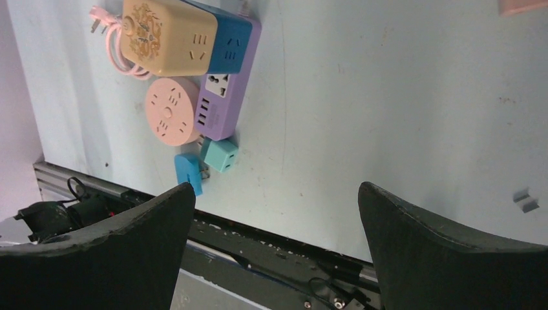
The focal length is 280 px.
1. To drag the pink round socket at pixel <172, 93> toward the centre of the photo, which way should it be pulled, left or right?
Right
2. For a time-of-flight sensor at the lens, would the beige plug cube at pixel <168, 28> or the pink round socket return its echo earlier? Answer the beige plug cube at pixel <168, 28> or the pink round socket.
The beige plug cube
3. If the arm reached for the image centre instead of the pink round socket, which way would it need to shift to reach the pink round socket, right or left?
Left
4. With only the camera's flash as light, would the pink round socket receive more flash light than the beige plug cube at pixel <168, 28>?
No
